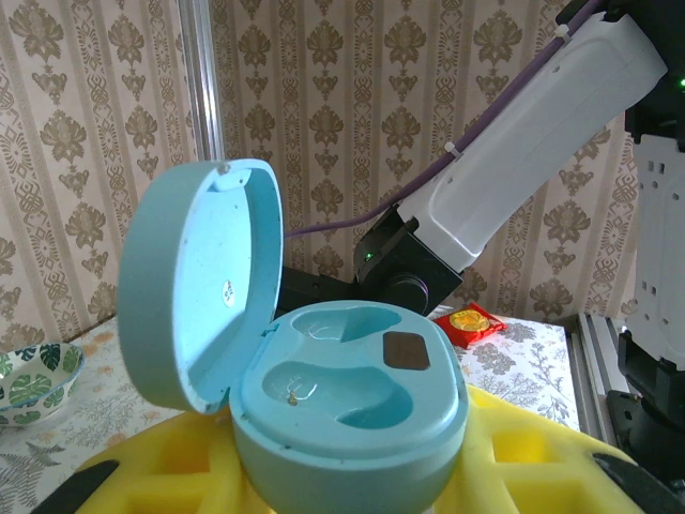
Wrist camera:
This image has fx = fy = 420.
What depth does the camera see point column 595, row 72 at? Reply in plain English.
25.2 centimeters.

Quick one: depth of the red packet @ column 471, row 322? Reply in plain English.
It's 65.0 centimeters away.

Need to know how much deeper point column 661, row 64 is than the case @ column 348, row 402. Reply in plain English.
18.1 centimeters farther.

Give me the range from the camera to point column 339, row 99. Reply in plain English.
Looks like 73.7 centimeters.

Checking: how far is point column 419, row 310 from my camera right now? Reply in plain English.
Point column 419, row 310 sits about 28.3 centimeters away.

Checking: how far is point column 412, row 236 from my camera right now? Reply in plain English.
Maybe 28.2 centimeters.

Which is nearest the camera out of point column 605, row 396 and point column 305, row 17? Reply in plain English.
The nearer one is point column 605, row 396.

